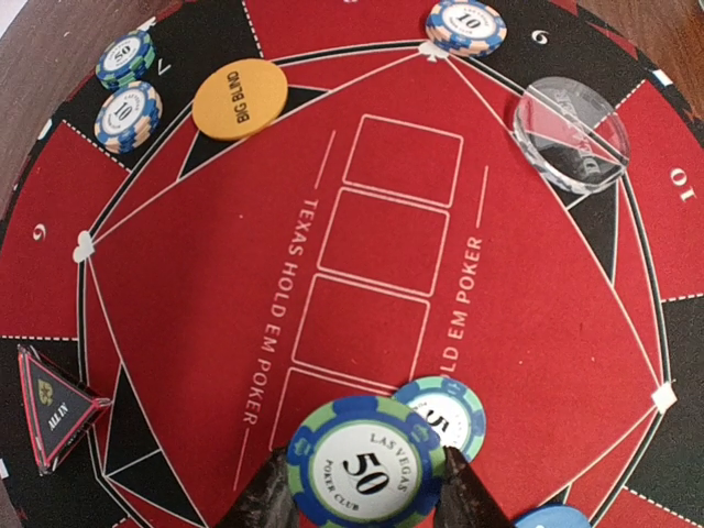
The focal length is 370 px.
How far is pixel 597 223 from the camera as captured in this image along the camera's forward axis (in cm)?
14.2

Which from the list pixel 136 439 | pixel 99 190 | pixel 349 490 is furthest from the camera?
pixel 99 190

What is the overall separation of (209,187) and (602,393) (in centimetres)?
19.2

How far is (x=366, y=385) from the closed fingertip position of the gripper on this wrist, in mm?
43

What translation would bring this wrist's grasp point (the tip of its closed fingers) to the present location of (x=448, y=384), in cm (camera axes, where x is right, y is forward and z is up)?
(3.1, 3.8, 1.3)

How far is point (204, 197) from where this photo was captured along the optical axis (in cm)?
15.1

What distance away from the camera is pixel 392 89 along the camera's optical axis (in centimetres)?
15.8

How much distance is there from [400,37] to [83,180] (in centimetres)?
18.6

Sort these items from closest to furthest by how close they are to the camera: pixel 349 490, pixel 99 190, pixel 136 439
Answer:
1. pixel 349 490
2. pixel 136 439
3. pixel 99 190

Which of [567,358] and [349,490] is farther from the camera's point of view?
[567,358]

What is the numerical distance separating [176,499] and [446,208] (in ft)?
0.558

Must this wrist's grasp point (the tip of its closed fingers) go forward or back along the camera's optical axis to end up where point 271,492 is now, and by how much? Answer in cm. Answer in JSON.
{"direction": "back", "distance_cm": 2.3}

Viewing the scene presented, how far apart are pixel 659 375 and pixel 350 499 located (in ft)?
0.483

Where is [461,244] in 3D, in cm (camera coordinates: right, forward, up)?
(3.9, 14.3, 1.2)

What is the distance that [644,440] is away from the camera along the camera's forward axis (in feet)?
0.403

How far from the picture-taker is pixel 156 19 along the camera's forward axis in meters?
0.179

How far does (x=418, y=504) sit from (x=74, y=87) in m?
0.295

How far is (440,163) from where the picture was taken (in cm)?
15.0

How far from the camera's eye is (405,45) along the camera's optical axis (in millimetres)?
163

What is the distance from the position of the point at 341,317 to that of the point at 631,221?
0.462 ft

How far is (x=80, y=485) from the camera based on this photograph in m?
0.128

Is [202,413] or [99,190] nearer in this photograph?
[202,413]

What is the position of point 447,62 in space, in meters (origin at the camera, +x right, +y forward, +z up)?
(0.042, 0.160, 0.106)

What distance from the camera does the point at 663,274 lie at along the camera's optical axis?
13.6cm

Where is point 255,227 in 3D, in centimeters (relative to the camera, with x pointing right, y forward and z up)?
(-4.4, 14.7, 2.0)

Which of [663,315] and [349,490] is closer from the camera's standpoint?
[349,490]

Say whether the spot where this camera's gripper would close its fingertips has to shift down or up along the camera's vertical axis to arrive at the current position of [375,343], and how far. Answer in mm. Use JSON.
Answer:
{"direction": "up", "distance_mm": 27}
